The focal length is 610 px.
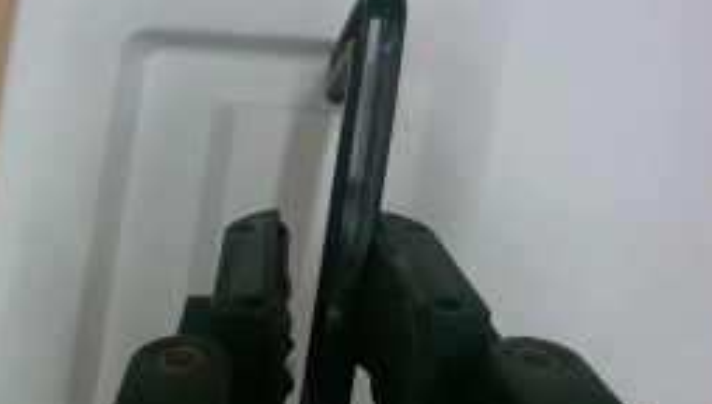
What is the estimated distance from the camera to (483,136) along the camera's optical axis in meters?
0.140

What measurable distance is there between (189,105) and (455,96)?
62mm

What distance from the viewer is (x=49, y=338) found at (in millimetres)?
139

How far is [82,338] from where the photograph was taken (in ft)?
0.456

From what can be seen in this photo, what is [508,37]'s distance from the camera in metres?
0.142

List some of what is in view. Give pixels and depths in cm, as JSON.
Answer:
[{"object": "black handle", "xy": [360, 189], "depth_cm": 8.9}]

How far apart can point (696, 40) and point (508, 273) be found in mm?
62

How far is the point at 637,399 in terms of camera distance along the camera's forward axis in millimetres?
133

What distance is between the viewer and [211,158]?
14.4 cm

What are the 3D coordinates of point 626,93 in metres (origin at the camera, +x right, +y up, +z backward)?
(0.056, 0.022, -0.139)

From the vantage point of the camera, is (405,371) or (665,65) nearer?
(405,371)

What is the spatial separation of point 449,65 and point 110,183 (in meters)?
0.084

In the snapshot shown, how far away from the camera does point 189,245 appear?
0.467ft

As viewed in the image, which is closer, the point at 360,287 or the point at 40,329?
the point at 360,287

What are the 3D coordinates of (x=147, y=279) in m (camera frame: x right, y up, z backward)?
(-0.051, -0.019, -0.142)

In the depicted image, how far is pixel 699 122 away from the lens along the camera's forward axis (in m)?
0.138

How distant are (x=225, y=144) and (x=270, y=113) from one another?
0.013m
